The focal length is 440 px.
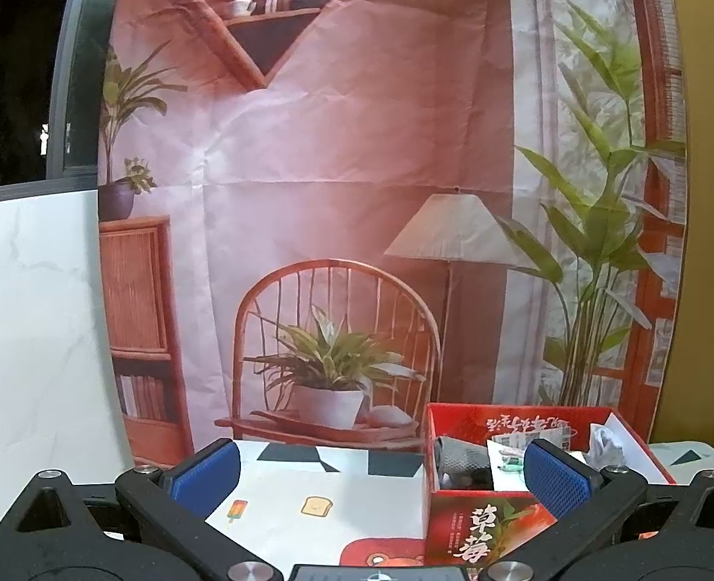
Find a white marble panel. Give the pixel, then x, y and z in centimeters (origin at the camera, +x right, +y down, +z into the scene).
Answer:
(6, 324), at (-85.1, 5.4, 80.8)

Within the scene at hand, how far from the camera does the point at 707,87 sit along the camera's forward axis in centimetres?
59.2

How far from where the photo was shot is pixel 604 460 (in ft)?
1.709

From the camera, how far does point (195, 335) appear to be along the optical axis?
2.744 feet

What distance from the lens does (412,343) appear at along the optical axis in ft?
2.613

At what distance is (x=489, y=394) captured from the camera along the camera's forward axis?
2.628 feet

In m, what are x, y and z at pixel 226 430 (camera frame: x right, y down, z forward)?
(-0.282, 0.293, 0.874)

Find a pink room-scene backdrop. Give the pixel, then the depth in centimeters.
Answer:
(359, 206), 75.7 centimeters

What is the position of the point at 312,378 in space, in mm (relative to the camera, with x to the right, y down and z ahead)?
(-86, 167, 831)

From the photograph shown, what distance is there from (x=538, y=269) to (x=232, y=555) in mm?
772

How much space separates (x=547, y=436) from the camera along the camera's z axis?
0.590 meters

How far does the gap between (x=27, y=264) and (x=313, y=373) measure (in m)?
0.755

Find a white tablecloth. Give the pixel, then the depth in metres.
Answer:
(324,501), 0.570 metres

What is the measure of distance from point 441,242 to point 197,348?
516 millimetres

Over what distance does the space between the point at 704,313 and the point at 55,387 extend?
150.1 cm

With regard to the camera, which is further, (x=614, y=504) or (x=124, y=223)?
(x=124, y=223)

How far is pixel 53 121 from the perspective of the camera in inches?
37.49

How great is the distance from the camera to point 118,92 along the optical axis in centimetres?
74.6

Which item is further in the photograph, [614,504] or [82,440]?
[82,440]

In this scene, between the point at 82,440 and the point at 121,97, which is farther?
the point at 82,440
